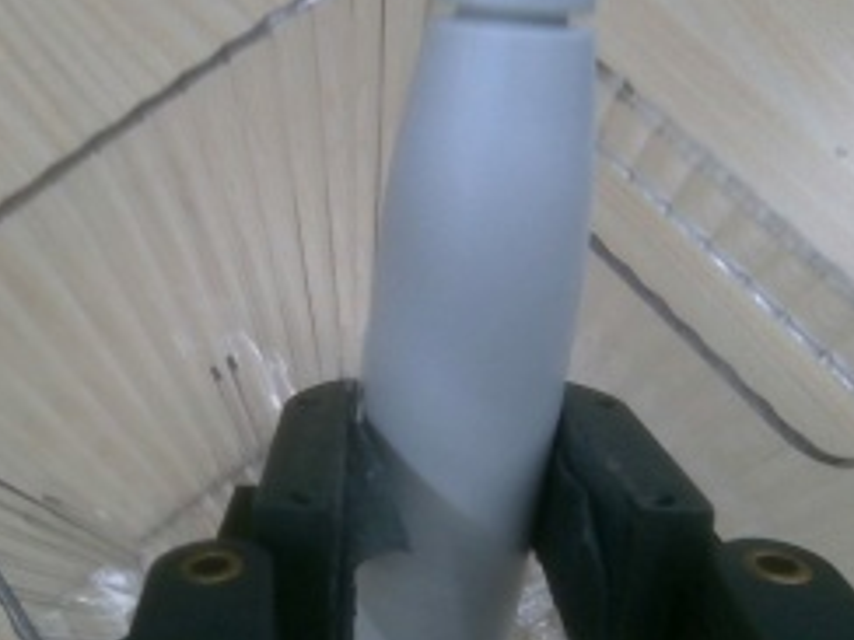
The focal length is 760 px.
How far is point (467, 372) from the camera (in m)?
0.08
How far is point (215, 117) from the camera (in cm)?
22.1
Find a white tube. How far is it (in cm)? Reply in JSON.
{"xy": [484, 236], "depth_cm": 7.9}
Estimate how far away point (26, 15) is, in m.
0.23
